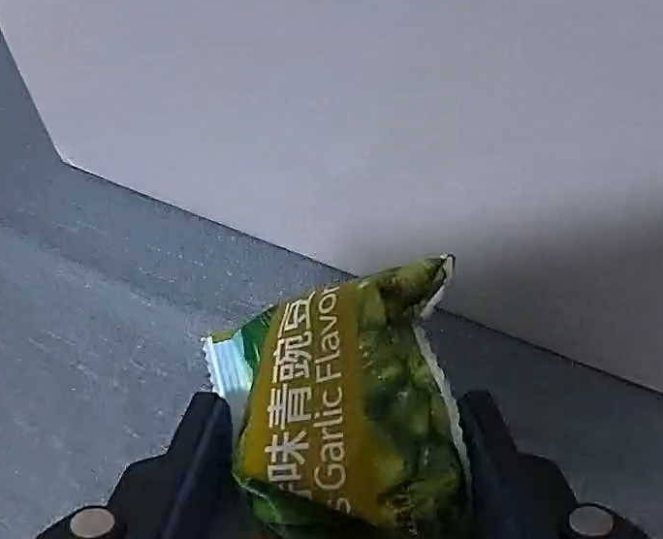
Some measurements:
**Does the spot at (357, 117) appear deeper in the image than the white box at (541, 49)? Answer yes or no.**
Yes.

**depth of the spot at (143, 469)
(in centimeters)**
9.0 centimeters or so.

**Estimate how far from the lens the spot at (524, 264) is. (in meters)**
Its depth is about 0.114 meters.

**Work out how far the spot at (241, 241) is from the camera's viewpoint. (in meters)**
The depth is 0.159 meters.

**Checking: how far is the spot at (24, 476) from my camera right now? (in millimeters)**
122 millimeters or so.

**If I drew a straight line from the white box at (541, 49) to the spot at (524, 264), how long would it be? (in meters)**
About 0.050 meters.

